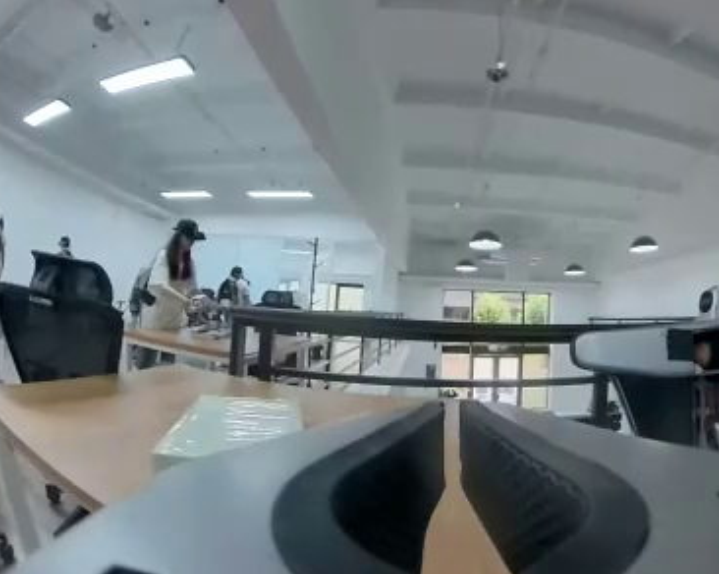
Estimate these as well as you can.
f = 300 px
Tell me the distance between the camera and point [482, 177]. I need it in feet. A rough figure will do. Format: JSON
Answer:
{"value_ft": 15}
In this picture, how far from the camera is point [672, 185]? I need it in feet. A rough figure will do. Format: JSON
Answer:
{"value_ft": 11}
Between point [441, 150] and point [437, 191], how far is it? I need it in feet. A rough figure will do. Format: JSON
Answer:
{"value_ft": 4}
Am I right that point [674, 372] is closer to the camera than point [364, 270], or not? Format: JSON
Answer:
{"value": true}
What is the distance between the camera and point [441, 150]? I need it in feet. A rough figure will do. Format: JSON
Answer:
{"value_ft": 14}
How far apart are point [674, 372] and point [364, 270] in real space, point to point? I need it in feet. A rough figure will do. Format: JSON
Answer:
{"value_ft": 20}
